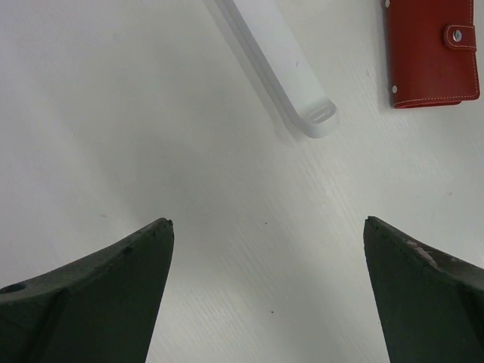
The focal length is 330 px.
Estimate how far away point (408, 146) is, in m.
0.294
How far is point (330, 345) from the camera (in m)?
0.287
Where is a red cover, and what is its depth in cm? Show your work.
Position in the image: (429, 24)
Opposite edges: (390, 54), (475, 48)
Size in the image = sqrt((475 - 390)**2 + (54 - 48)**2) = 85 px
Actual size ~ 7.3 cm
Depth = focal length * actual size / size in the image = 330 * 7.3 / 85 = 28.3 cm
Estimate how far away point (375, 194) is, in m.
0.289
